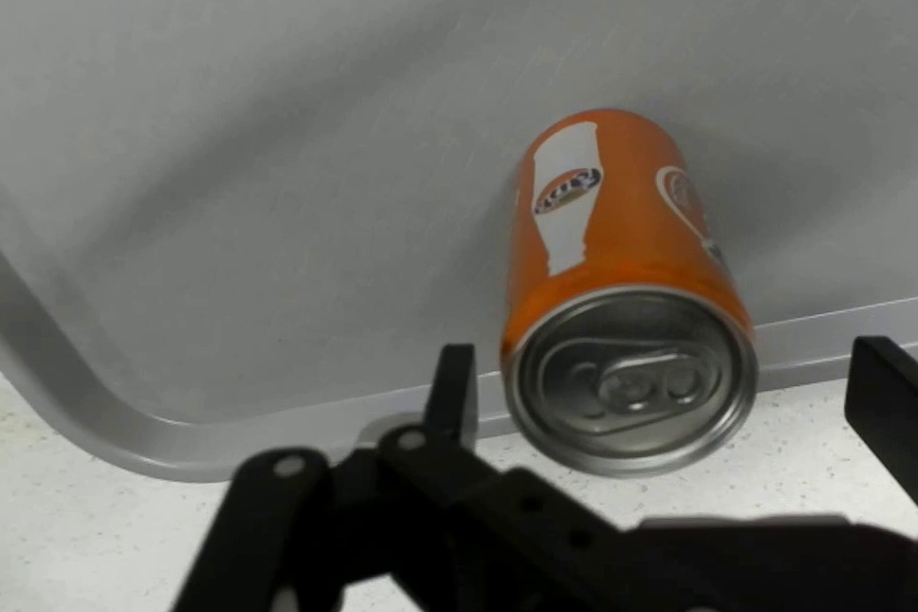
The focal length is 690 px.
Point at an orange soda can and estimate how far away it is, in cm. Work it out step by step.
Position in the image: (627, 222)
Endpoints: (508, 312), (728, 272)
Span in pixels = sqrt((728 - 508)^2 + (312 - 272)^2) = 224 px
Actual span: about 4.8 cm
Depth = focal length * actual span / span in pixels = 690 * 4.8 / 224 = 14.8 cm
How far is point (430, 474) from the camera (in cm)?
10.2
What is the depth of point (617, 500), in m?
0.33
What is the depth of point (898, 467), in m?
0.14
